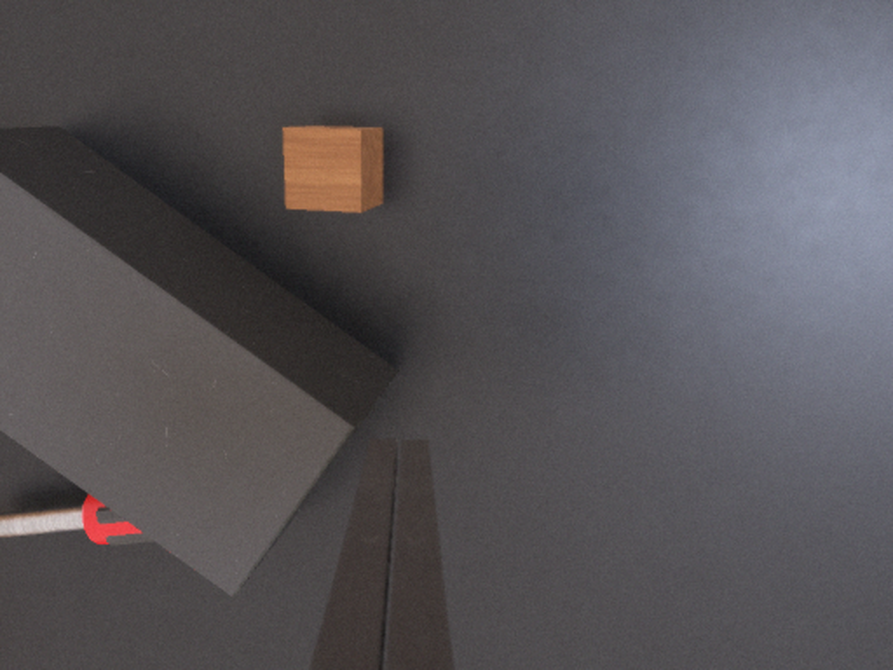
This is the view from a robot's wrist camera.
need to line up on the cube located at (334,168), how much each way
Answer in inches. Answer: Shift 1 in left and 1 in up.
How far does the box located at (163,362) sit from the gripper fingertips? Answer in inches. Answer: Estimated at 4 in.
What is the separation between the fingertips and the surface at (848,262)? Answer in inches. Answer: The fingertips are 6 in from the surface at (848,262).
